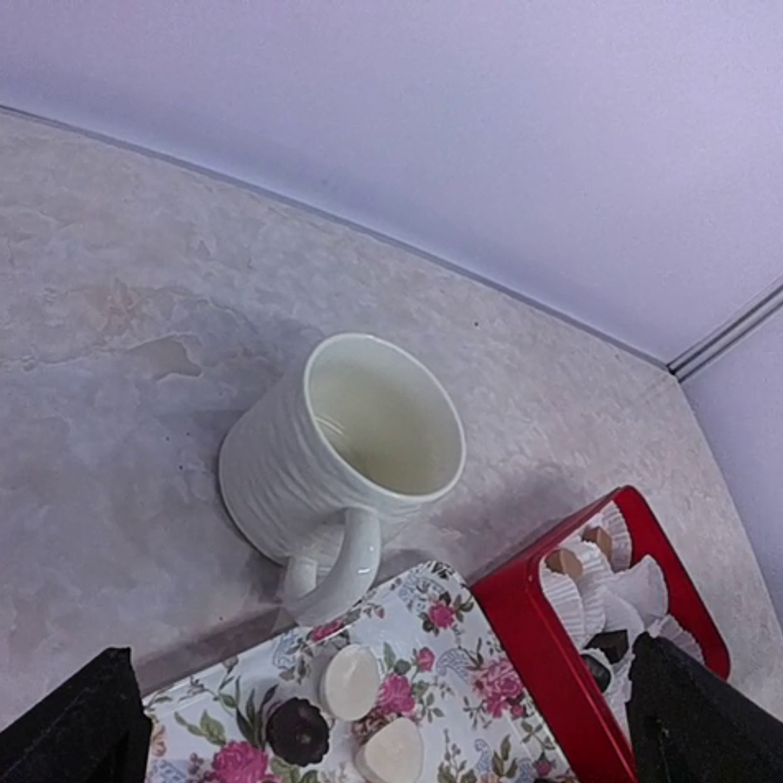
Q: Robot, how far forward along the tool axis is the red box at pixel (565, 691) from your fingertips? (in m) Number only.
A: 0.120
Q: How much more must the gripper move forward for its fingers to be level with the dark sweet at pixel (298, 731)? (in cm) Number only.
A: 6.8
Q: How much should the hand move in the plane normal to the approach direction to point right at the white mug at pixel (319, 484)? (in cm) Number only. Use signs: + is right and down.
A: -2.4, 4.9
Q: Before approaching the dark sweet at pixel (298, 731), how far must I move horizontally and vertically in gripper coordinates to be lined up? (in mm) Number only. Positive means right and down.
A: -34, 133
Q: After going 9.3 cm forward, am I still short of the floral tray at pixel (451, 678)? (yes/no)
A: yes
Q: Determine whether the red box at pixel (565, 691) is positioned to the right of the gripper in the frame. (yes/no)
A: yes
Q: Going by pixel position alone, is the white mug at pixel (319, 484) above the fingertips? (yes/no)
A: yes
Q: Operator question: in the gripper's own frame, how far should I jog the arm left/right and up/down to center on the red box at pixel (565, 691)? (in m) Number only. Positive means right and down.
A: 0.104, 0.186
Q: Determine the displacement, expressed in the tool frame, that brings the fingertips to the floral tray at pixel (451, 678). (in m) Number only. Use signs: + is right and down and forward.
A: 0.040, 0.183, 0.133
